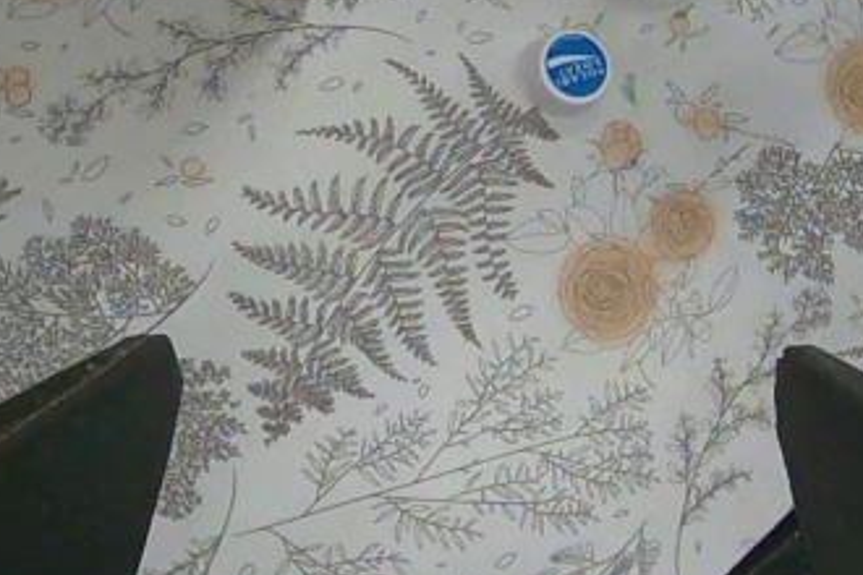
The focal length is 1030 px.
How wide do my fingers need to spread to hold the blue bottle cap at (574, 64)? Roughly is fine. -> The blue bottle cap at (574, 64): about 27 mm.
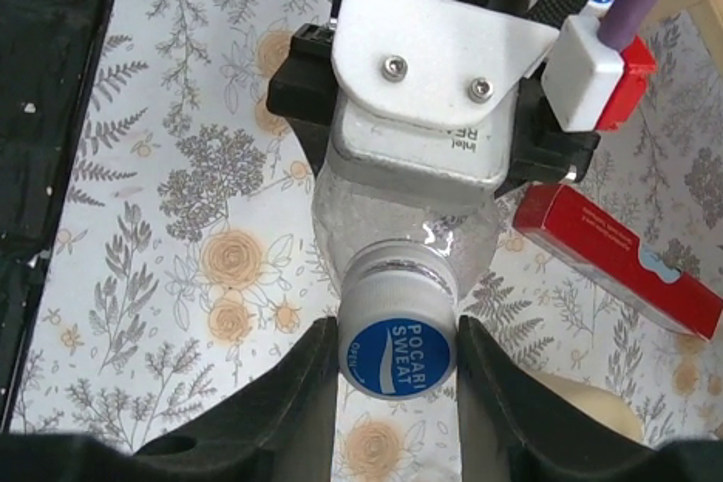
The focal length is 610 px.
How wide do my fingers need to spread to hold the red box at (556, 217)? Roughly is fine. -> The red box at (556, 217): about 49 mm.
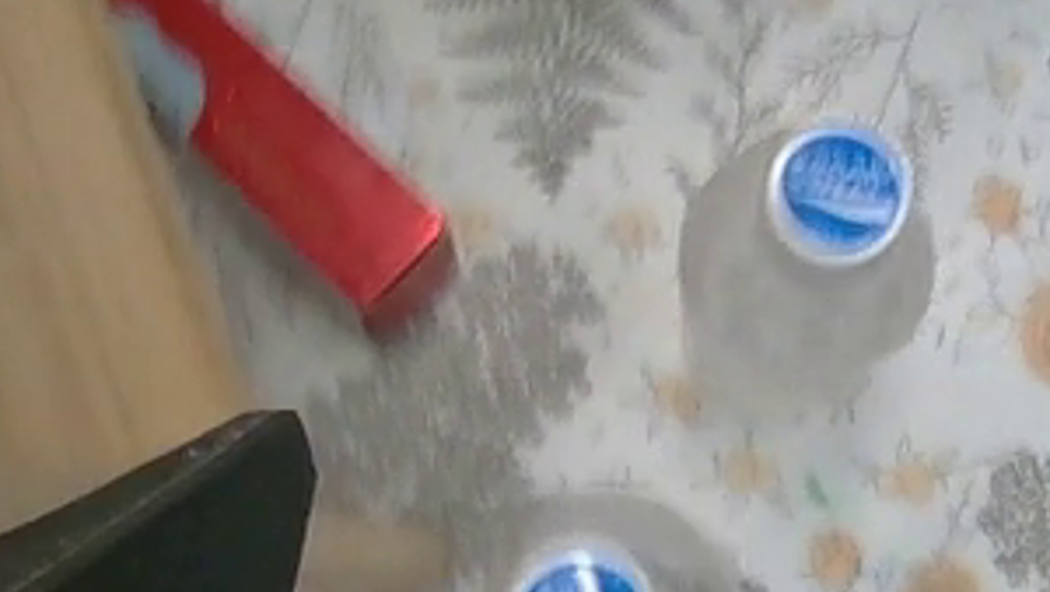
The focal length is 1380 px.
How wide do my fingers need to spread to hold the blue cap at (841, 183)? Roughly is fine. -> The blue cap at (841, 183): about 29 mm.
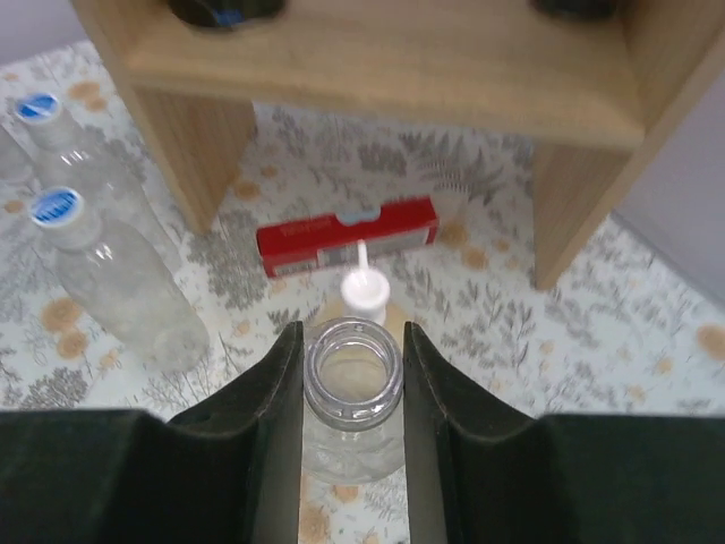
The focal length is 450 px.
How wide do my fingers need to spread to hold the bottle at (109, 269)? Roughly is fine. -> The bottle at (109, 269): about 62 mm.
